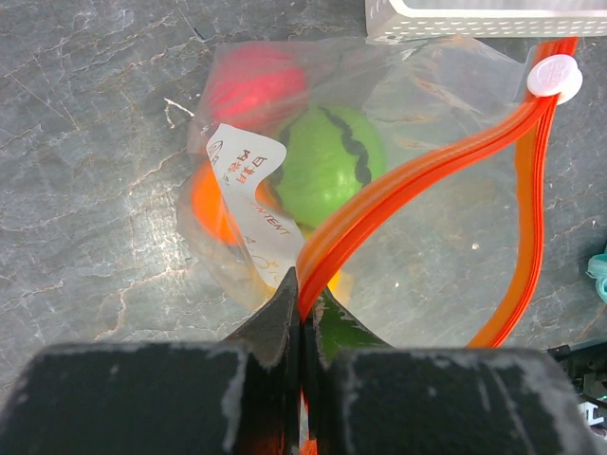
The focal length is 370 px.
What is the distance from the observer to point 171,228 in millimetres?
333

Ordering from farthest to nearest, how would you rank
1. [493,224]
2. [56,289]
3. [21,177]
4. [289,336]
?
[493,224]
[56,289]
[21,177]
[289,336]

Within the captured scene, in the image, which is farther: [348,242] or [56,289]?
[56,289]

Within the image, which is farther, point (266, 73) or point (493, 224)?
point (493, 224)

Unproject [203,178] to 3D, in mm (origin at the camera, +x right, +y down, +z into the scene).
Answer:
(-94, -43, 327)

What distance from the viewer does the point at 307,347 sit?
0.280 ft

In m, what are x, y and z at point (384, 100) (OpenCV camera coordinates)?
(0.072, -0.121, 0.352)

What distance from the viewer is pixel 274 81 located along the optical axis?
326mm

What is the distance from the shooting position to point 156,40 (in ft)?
0.996

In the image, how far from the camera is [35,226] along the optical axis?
310mm

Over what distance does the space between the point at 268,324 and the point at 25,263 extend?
1.063ft

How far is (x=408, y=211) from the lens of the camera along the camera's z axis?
0.378m

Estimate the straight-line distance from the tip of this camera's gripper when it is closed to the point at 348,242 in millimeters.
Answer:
41

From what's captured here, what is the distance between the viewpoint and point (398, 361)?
0.032 meters

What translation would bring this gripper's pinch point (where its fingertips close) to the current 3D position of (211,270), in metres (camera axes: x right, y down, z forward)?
(-0.089, 0.022, 0.198)

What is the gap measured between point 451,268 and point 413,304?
2.24 inches

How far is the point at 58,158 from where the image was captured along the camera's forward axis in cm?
30.5

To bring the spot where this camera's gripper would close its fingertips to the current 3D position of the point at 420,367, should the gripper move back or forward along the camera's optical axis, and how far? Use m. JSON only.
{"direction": "back", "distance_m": 0.117}

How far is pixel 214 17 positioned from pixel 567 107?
37.1cm

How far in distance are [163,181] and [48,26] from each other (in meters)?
0.145

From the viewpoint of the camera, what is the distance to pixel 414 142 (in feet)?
1.192

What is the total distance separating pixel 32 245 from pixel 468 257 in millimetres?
420

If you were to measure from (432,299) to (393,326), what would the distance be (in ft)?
0.171

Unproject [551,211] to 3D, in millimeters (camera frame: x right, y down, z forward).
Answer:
(274, -17, 414)

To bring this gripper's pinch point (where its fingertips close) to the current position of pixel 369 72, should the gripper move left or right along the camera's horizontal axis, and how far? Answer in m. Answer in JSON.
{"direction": "right", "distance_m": 0.059}

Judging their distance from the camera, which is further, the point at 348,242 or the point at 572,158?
the point at 572,158

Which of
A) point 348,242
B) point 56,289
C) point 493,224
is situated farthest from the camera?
point 493,224
